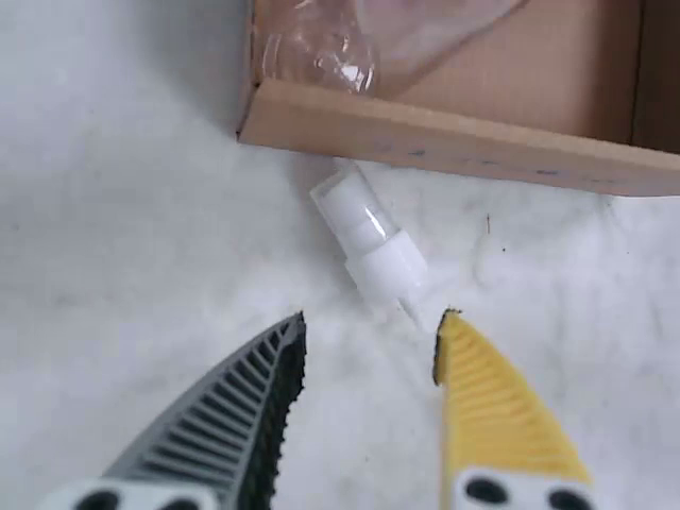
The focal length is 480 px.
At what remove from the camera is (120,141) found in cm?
16.4

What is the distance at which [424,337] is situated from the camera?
0.187 m

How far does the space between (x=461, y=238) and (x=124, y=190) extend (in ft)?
0.419

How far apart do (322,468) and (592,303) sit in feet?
0.439

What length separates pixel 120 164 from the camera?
164 millimetres

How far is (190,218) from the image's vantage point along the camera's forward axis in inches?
6.61

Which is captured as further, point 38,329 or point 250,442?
point 38,329

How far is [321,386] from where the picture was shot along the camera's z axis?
0.572ft

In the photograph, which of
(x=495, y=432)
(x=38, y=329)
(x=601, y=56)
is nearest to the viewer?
(x=495, y=432)

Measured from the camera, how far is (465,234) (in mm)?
196

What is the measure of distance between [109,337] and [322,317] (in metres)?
0.072

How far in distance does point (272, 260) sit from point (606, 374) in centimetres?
15.4

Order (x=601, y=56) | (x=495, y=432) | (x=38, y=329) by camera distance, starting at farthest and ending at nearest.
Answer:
(x=601, y=56)
(x=38, y=329)
(x=495, y=432)

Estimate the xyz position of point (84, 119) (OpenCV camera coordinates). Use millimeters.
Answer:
(-86, -46, 161)

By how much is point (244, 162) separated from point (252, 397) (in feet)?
0.320

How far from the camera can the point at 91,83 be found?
161mm

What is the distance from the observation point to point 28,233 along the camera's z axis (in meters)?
0.155

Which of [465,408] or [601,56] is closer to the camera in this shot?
[465,408]

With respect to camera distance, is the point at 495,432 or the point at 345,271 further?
the point at 345,271

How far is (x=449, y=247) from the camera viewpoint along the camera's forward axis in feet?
0.637

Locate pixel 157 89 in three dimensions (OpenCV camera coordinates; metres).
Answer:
(-0.063, -0.058, 0.167)

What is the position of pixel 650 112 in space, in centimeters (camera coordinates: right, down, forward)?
(13.5, -6.4, 21.0)

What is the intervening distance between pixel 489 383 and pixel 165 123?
0.135 meters
